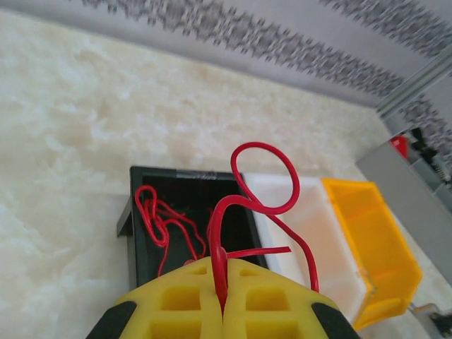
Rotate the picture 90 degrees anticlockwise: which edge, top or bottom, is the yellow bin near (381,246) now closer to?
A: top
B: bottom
A
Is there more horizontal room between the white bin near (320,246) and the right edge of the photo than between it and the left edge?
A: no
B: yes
A
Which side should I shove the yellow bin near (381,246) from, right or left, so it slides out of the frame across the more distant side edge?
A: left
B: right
B
